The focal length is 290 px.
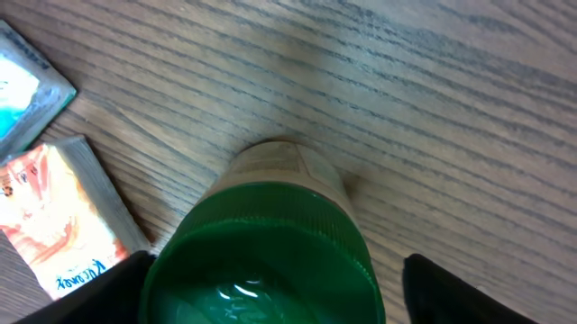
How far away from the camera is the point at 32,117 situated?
13.4 centimetres

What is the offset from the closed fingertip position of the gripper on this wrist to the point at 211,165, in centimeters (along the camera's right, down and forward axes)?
(-3.9, -3.2, 6.1)

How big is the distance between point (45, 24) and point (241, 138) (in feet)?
0.357

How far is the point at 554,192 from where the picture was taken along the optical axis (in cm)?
14.9

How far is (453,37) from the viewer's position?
0.436 ft

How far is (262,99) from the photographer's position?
0.475 feet

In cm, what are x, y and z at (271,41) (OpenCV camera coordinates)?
(-0.7, -5.6, 13.8)

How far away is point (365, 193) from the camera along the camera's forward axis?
0.155 meters

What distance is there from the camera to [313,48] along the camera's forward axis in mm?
137

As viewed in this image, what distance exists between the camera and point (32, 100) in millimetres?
127

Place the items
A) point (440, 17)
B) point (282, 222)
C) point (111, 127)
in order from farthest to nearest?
point (111, 127) > point (440, 17) > point (282, 222)

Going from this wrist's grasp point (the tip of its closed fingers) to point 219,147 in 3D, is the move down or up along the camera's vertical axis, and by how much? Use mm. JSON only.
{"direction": "up", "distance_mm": 42}

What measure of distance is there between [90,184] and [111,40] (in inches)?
2.79

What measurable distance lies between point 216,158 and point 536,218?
6.79 inches

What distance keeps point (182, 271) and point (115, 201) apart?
0.342 ft

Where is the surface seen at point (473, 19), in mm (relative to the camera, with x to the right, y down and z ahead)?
(85, -64, 130)

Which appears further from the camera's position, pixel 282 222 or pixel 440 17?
pixel 440 17

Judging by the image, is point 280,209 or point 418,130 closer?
point 280,209

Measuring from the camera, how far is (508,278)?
16.4 cm

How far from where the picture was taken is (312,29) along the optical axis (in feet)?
0.443

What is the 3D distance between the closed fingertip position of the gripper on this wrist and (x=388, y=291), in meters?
0.105

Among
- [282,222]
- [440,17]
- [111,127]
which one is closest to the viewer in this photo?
[282,222]

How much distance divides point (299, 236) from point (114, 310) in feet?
0.153

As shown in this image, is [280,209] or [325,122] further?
[325,122]

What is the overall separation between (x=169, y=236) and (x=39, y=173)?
6.9 cm

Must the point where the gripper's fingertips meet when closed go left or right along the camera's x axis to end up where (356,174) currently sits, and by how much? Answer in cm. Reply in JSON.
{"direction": "right", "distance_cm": 3.7}

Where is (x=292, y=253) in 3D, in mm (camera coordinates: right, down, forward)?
(2, 22, 70)
